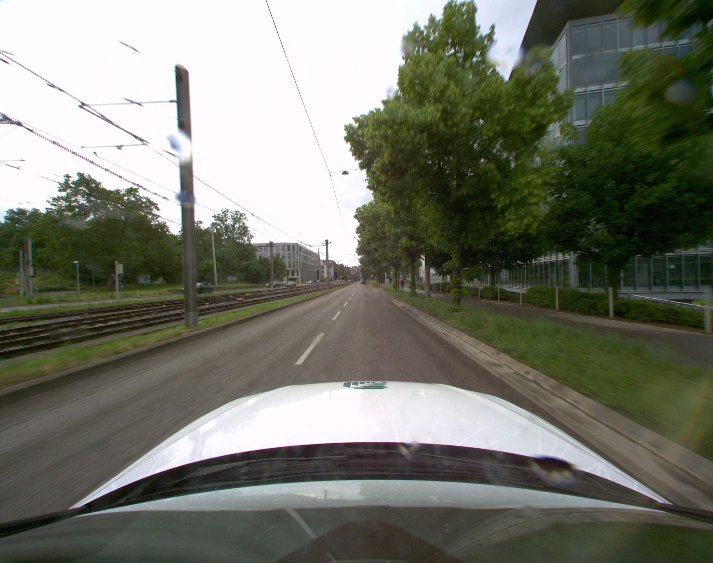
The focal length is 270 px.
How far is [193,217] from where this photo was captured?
8.46 meters

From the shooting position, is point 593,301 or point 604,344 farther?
point 593,301

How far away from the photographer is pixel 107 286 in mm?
40158

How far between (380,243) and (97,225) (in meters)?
44.8

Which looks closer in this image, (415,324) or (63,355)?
(63,355)

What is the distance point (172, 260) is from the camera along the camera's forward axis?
4563 cm

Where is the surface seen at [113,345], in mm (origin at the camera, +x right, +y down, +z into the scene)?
(-5526, 1438, 5947)

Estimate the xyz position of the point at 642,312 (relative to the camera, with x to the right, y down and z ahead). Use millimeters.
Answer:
(8846, 1005, 8397)

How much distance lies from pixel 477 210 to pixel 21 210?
298ft

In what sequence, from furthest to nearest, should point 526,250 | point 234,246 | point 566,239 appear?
point 234,246
point 526,250
point 566,239

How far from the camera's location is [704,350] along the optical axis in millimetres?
4990

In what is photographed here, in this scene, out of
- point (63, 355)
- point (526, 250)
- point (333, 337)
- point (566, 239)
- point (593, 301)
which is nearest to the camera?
point (63, 355)

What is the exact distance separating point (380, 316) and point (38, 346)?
397 inches

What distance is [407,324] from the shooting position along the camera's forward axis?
933cm

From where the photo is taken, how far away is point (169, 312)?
14.8 meters

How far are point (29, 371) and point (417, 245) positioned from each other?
59.3 feet

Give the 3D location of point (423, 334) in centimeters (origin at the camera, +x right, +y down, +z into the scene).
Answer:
(175, 153, 757)

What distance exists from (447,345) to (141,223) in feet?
159

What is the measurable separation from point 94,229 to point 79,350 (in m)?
47.2

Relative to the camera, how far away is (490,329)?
6868 mm

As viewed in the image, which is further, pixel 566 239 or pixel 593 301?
pixel 566 239

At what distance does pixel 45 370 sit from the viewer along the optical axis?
415cm

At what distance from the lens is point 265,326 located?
926 centimetres
